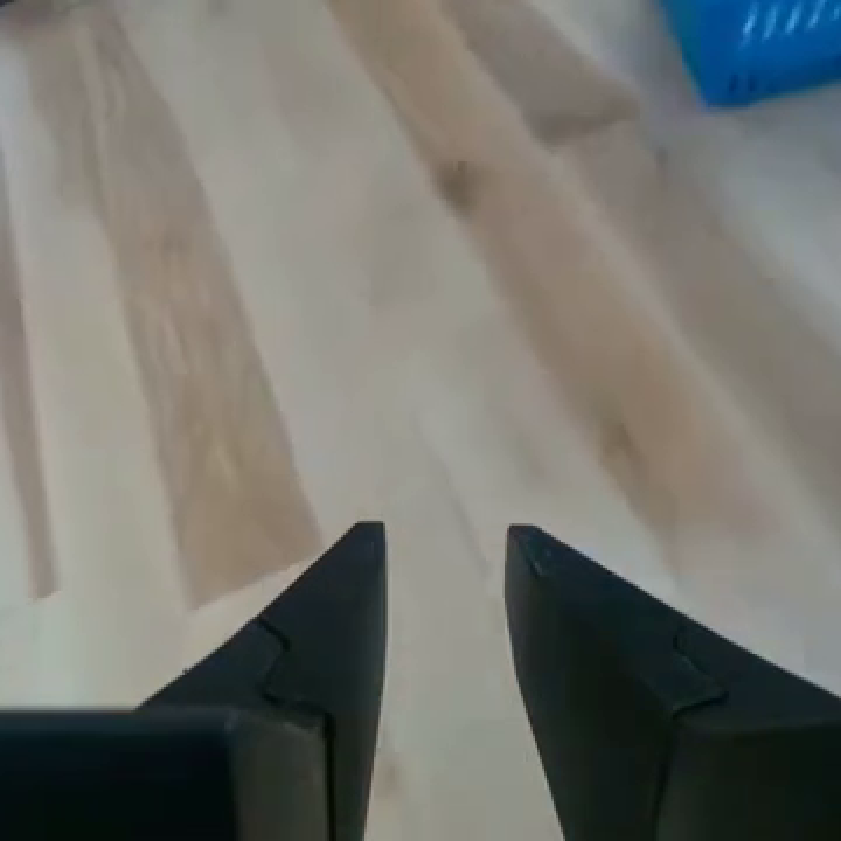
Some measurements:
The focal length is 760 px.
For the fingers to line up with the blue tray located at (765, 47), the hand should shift 0.119 m right.
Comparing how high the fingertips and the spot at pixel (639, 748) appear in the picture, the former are higher.
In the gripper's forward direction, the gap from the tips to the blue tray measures 0.188 m.
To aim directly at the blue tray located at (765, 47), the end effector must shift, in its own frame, up.
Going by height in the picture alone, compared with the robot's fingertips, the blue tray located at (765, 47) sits higher.
